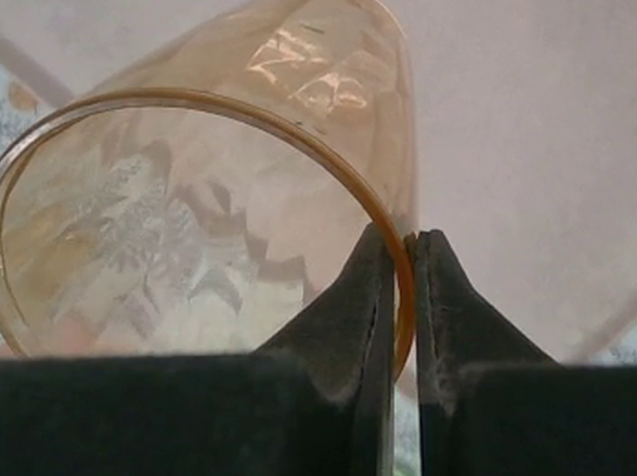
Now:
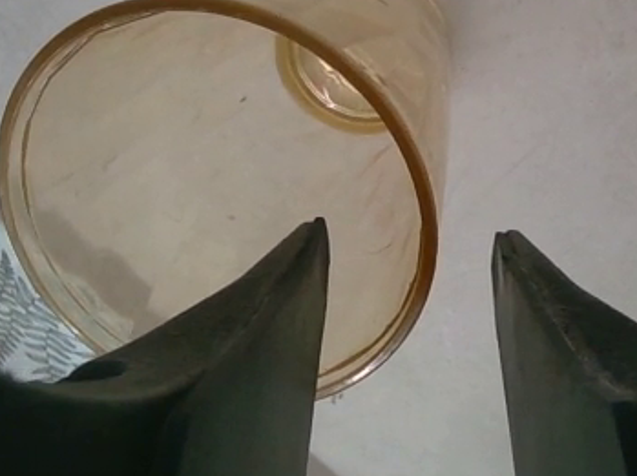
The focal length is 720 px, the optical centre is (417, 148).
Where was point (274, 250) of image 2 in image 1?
on the gripper
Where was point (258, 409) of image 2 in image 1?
on the gripper
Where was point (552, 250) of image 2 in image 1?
[507, 89]
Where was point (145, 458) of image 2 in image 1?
on the gripper
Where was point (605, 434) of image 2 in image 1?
on the gripper
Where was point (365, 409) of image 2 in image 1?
hidden
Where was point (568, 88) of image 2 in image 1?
out of view
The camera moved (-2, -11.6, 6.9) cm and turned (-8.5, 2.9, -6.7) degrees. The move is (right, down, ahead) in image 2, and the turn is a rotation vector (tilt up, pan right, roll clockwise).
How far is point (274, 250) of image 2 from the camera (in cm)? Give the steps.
Match in image 1: it moves with the camera, so can't triangulate
Estimated depth: about 12.5 cm
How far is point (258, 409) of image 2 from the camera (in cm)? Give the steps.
Match in image 1: it moves with the camera, so can't triangulate
Estimated depth: about 8.5 cm
